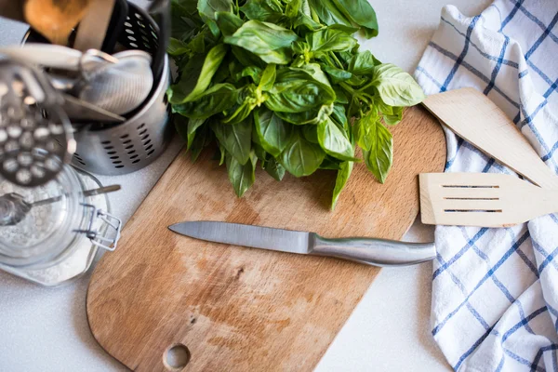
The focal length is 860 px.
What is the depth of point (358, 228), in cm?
83.2
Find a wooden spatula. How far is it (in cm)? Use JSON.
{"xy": [482, 200], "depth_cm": 84.6}
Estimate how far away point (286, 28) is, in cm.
76.7
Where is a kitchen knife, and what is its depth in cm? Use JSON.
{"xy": [310, 244], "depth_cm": 80.9}
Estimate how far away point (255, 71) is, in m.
0.74
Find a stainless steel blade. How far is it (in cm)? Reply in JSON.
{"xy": [246, 236], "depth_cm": 80.8}
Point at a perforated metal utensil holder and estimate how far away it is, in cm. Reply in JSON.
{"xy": [127, 139], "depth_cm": 75.8}
